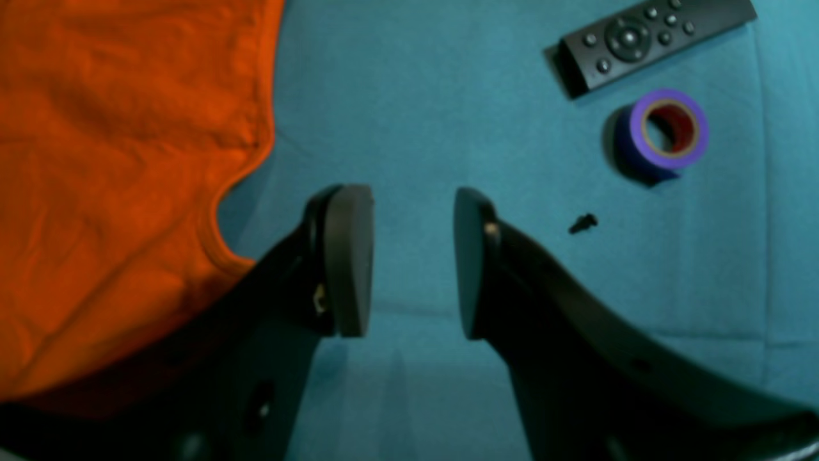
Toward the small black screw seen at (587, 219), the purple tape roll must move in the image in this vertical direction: down.
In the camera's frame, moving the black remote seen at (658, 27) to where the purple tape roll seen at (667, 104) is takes 0 inches right, 2 inches down and 0 inches back.
